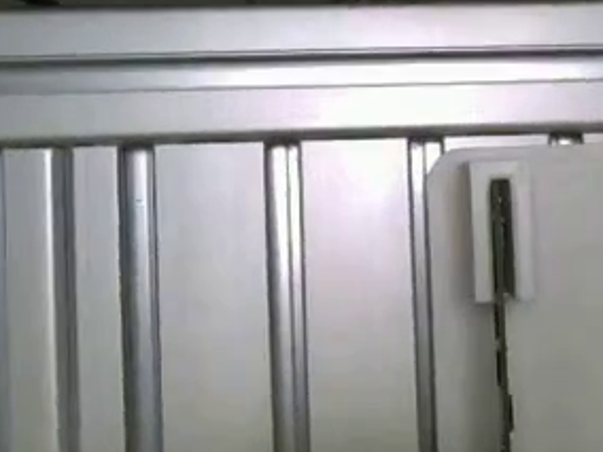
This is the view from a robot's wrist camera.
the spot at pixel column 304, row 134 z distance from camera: 0.23 m
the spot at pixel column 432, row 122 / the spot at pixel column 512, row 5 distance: 0.04 m
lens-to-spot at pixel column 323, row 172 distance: 0.23 m
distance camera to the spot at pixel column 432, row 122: 0.23 m
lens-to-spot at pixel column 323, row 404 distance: 0.23 m
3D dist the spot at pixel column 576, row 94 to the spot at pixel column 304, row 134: 0.08 m
